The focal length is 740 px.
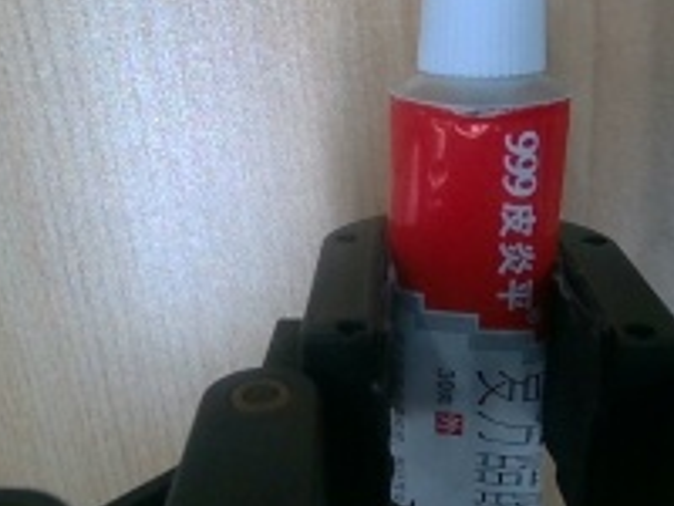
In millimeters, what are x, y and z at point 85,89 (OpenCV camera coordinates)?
(-38, -25, 113)

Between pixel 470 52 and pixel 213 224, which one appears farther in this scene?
pixel 213 224

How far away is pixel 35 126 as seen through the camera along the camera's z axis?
116 millimetres

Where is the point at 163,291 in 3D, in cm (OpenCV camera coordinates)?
(-2.8, 0.6, 12.3)

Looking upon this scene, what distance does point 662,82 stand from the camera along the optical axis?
0.11 meters

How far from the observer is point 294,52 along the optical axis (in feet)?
0.36

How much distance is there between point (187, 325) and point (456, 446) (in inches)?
2.15

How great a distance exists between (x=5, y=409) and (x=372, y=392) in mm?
85

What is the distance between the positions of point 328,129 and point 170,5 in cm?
2.9

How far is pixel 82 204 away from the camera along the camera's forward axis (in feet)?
0.39

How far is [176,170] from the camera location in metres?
0.12

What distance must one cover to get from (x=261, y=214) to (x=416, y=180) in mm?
41

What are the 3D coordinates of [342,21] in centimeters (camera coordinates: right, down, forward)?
(0.1, -3.4, 10.7)

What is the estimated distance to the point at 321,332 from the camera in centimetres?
7.6

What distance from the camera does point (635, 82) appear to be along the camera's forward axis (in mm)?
107

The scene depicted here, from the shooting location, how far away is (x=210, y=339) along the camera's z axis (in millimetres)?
125

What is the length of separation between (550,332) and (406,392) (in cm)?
1.9

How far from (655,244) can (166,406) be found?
0.09 m

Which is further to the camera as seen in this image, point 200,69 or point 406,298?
point 200,69

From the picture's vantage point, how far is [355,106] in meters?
0.11

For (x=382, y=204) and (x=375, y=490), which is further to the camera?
(x=382, y=204)
